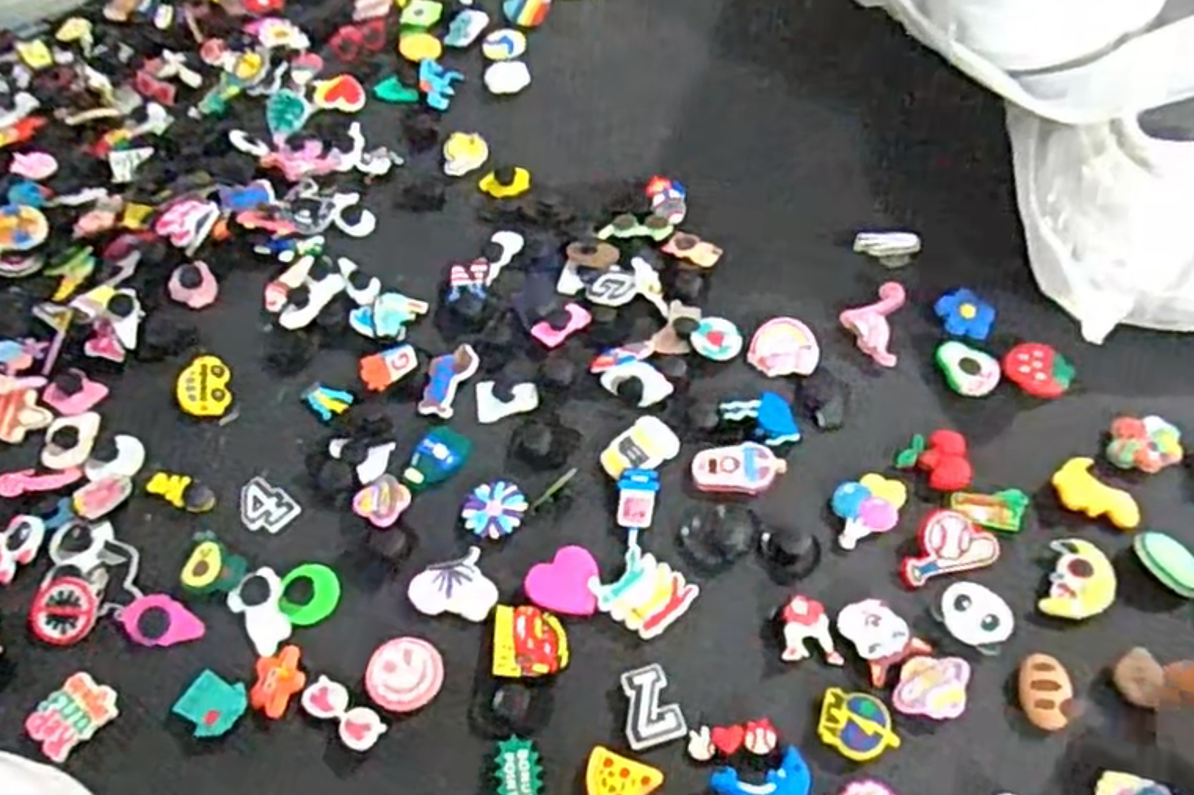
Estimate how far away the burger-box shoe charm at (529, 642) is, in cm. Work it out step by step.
Endpoints: (491, 642), (568, 642)
True size ≈ 2.7 cm
Apparent size = 568 − 491 = 77 px
Focal length ≈ 960 px
Depth = focal length × true size ÷ apparent size = 960 × 2.7 ÷ 77 = 33.7 cm
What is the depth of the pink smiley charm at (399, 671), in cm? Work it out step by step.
Endpoints: (363, 676), (444, 676)
True size ≈ 2.9 cm
Apparent size = 444 − 363 = 81 px
Depth = focal length × true size ÷ apparent size = 960 × 2.9 ÷ 81 = 34.4 cm
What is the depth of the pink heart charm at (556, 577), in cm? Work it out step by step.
Endpoints: (523, 581), (600, 581)
True size ≈ 2.9 cm
Apparent size = 600 − 523 = 77 px
Depth = focal length × true size ÷ apparent size = 960 × 2.9 ÷ 77 = 36.2 cm
